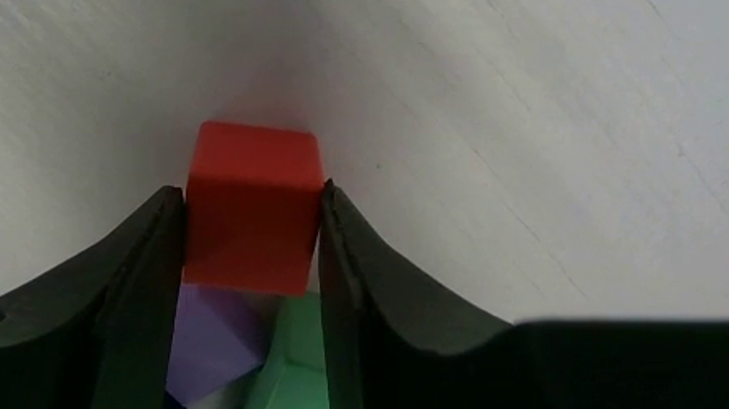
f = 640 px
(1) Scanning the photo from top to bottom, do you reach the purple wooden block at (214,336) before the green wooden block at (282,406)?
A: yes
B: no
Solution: A
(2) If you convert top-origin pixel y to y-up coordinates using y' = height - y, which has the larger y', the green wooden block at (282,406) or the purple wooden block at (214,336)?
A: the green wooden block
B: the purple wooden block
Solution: B
